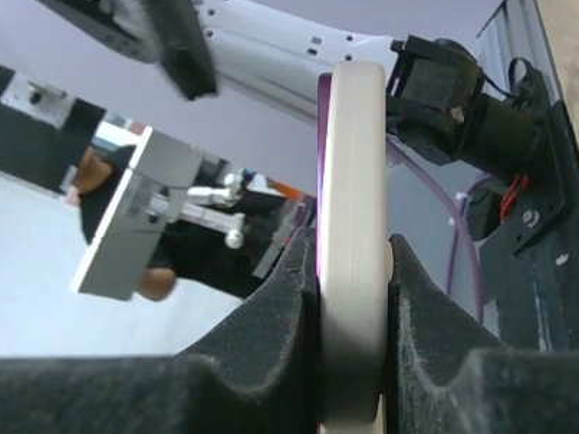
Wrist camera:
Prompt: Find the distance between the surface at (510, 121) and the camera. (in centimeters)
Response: 51 centimeters, roughly.

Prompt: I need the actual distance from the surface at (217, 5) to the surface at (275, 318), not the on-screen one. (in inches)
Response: Best guess: 18 inches.

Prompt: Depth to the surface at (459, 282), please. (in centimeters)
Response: The surface at (459, 282) sits about 58 centimeters away.

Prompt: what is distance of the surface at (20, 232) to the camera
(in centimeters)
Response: About 300 centimeters.

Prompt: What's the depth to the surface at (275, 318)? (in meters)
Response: Roughly 0.09 meters from the viewpoint.

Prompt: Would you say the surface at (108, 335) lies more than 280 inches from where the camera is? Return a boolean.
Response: False

